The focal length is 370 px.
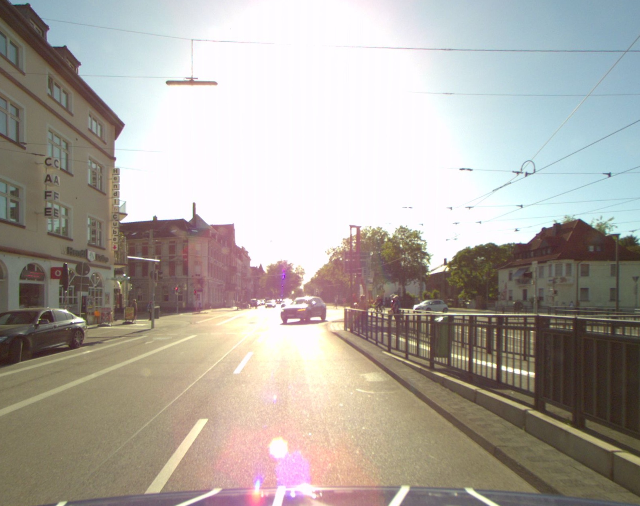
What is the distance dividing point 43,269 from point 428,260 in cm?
7348

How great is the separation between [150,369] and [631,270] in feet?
216

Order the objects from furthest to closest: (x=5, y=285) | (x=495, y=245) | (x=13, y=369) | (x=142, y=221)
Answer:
(x=495, y=245), (x=142, y=221), (x=5, y=285), (x=13, y=369)

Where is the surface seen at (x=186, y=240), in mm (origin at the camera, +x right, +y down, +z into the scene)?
(-20591, -1790, 54717)

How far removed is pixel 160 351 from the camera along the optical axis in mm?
11331

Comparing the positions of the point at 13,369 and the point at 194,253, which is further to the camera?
the point at 194,253

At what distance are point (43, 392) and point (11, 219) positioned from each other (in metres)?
14.4

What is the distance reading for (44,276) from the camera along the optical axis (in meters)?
17.7

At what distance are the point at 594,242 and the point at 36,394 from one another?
2593 inches

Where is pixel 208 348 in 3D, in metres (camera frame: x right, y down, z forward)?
(-3.89, 3.31, 11.98)

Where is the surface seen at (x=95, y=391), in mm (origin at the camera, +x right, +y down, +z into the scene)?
(-4321, 2633, 6294)

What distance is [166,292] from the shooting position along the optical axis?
55.0 metres

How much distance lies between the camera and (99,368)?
28.1ft

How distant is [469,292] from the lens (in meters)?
78.1

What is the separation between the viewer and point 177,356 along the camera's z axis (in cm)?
1028

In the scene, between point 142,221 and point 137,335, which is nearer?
point 137,335

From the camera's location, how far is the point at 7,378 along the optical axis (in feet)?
24.1

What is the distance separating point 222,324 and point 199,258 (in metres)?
34.3

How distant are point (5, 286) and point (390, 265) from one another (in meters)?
73.4

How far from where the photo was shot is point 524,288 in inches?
2432

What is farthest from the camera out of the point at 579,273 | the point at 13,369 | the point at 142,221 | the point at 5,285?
the point at 142,221

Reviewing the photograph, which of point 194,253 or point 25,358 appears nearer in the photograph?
point 25,358

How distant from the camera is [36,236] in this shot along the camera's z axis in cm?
1723
